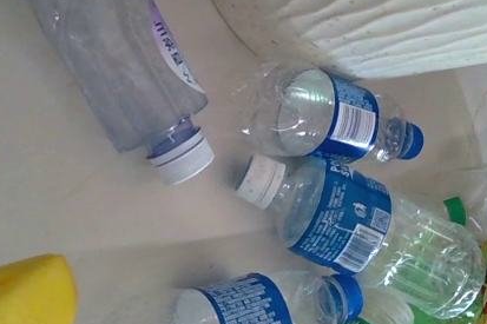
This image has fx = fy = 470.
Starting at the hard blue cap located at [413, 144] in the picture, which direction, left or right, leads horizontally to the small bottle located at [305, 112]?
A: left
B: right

A

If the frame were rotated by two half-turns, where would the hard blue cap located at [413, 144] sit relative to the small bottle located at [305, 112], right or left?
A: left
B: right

B

